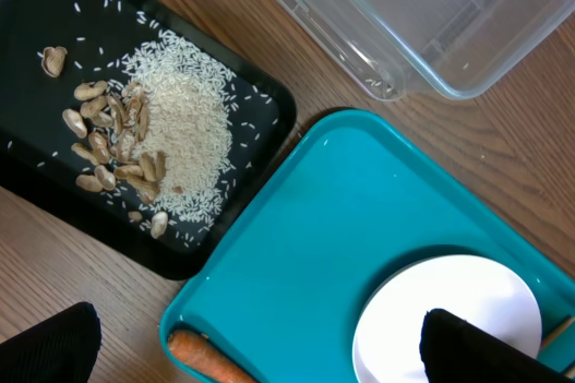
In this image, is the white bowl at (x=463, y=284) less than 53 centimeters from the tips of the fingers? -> yes
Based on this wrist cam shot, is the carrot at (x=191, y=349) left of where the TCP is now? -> yes
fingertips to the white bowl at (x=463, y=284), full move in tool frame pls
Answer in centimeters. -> right: 19.9; down: 15.8; forward: 20.4
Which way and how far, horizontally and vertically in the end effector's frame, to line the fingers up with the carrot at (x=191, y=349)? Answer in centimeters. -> left: 6.6; down: 20.3
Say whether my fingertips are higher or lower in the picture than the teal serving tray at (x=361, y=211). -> lower
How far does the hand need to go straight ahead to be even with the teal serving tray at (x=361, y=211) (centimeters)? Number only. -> 22.1
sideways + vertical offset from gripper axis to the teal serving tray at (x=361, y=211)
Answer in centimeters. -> right: 9.3; down: 8.5
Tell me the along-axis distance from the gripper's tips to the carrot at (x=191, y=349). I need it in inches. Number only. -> 6.5
